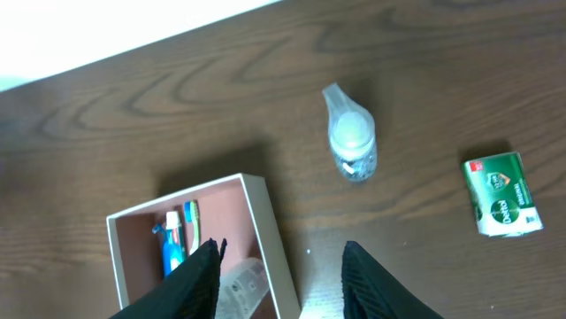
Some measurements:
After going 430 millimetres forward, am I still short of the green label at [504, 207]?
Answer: No
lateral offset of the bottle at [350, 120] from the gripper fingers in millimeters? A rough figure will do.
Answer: Right 55 millimetres
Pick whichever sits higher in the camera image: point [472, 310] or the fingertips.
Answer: The fingertips
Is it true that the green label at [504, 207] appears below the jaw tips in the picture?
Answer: No
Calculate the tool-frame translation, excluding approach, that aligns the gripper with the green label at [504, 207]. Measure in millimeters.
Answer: Right 246 millimetres and down 109 millimetres
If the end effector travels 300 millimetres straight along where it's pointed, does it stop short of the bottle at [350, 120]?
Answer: No
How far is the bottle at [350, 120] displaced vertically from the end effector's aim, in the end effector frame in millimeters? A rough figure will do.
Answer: Up 4 millimetres
